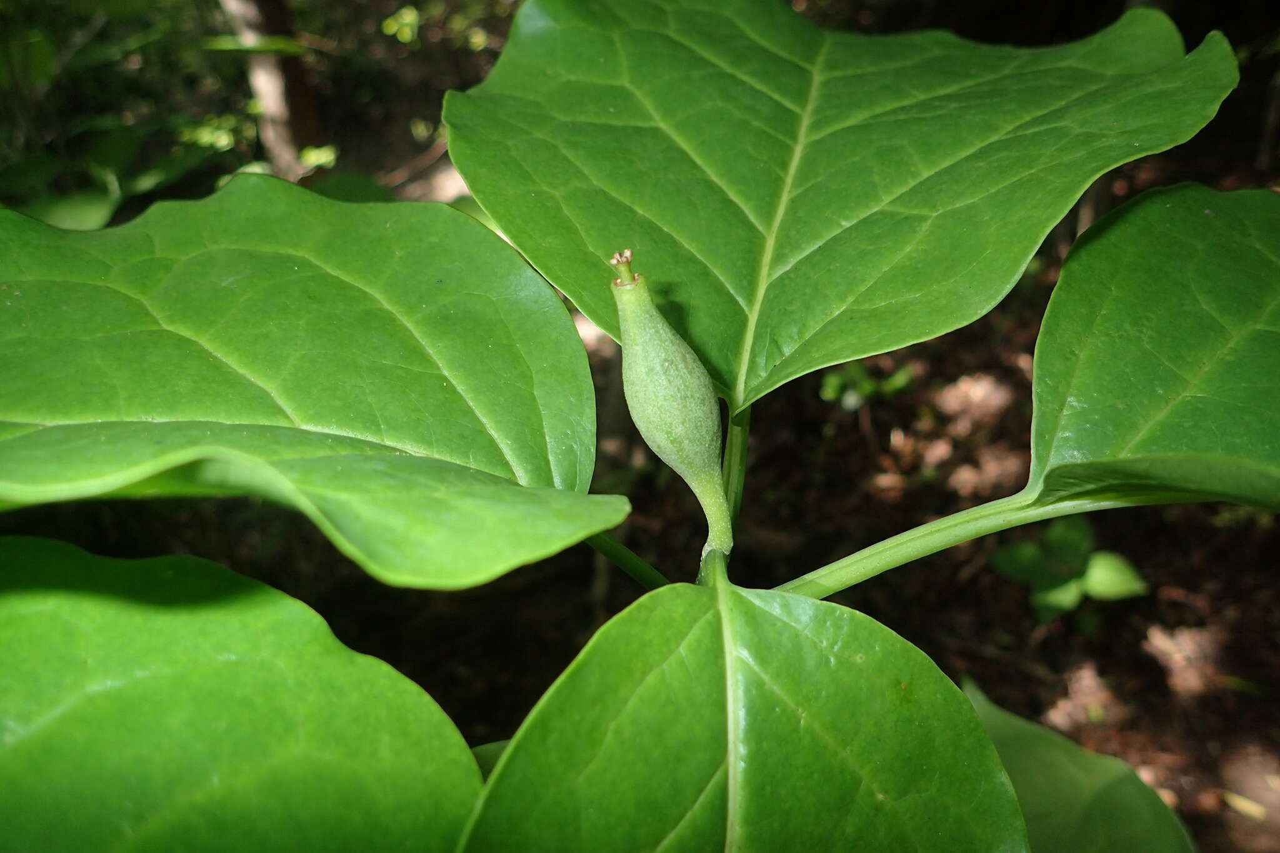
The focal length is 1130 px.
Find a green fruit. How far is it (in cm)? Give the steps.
Position in the image: (672, 398)
Endpoints: (616, 255), (729, 548)
Size in pixels = √((729 - 616)² + (548 - 255)²) = 314 px
Real size ≈ 3.9 cm
Distance from the camera = focal length × real size / size in pixels = 1130 × 3.9 / 314 = 14.0 cm
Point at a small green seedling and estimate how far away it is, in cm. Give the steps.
Position in the image: (1068, 569)
Endpoints: (991, 557), (1145, 582)
Size in pixels = √((1145 - 991)² + (582 - 557)²) = 156 px
Real size ≈ 5.6 cm
Distance from the camera = focal length × real size / size in pixels = 1130 × 5.6 / 156 = 40.6 cm
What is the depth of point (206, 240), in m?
0.160
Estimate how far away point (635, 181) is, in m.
0.173
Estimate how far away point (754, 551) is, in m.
0.421
